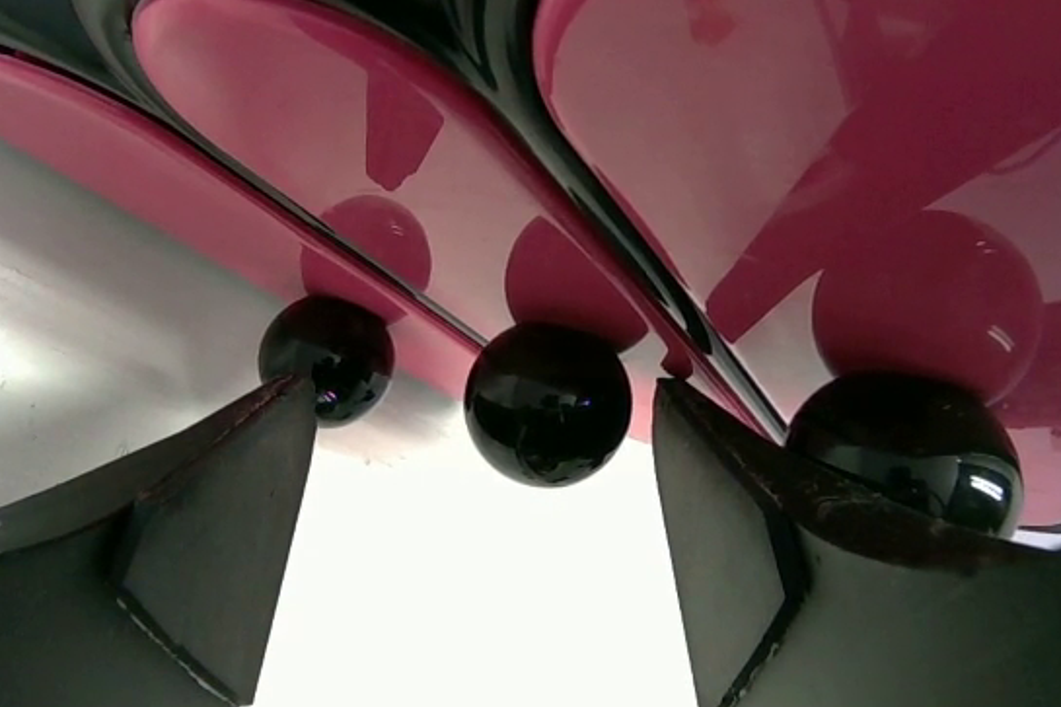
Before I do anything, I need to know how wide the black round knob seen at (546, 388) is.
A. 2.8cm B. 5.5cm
A

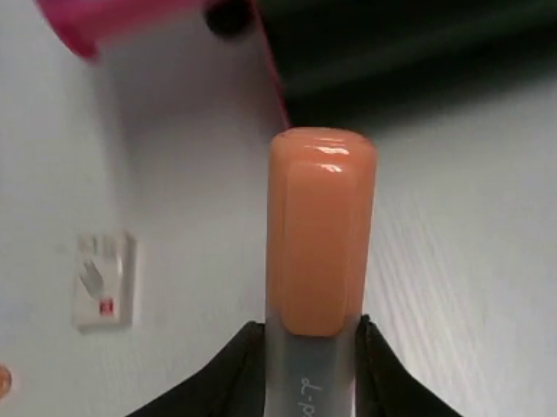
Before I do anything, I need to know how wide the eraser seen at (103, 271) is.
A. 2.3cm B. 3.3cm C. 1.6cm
B

